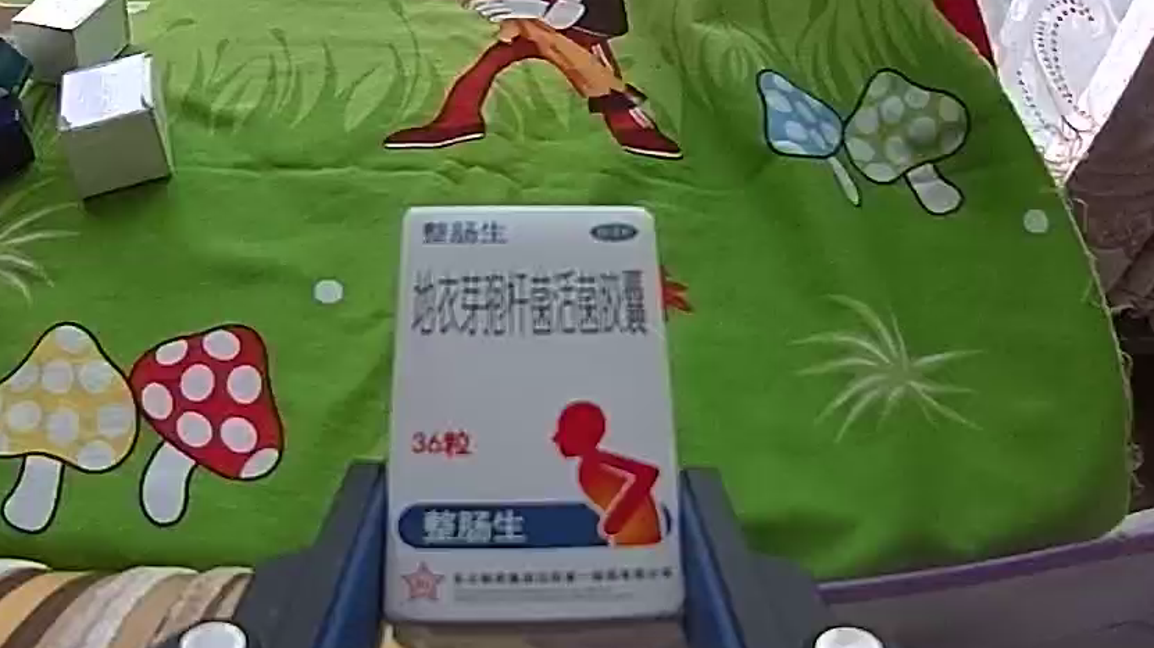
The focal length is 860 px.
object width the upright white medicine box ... 4 cm
